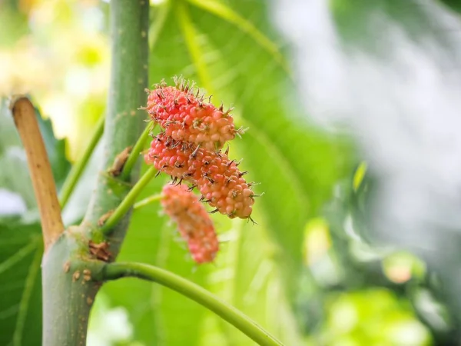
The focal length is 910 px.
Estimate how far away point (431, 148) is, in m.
0.236
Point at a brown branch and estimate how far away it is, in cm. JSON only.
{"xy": [38, 170], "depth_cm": 19.4}
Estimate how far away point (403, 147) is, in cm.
23.9
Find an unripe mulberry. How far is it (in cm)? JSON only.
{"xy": [204, 174], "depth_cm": 17.0}
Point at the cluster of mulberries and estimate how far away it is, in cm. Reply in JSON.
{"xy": [198, 148], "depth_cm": 17.0}
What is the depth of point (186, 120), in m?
0.169
